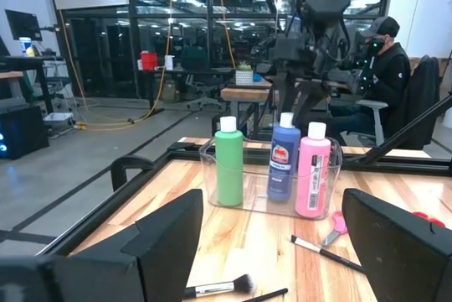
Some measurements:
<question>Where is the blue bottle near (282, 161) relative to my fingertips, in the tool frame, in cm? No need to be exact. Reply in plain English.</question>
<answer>Measured from the fingertips in the tool frame, the blue bottle near (282, 161) lies 4 cm right, 13 cm down and 36 cm forward.</answer>
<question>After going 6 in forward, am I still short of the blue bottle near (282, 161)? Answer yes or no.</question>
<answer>Yes</answer>
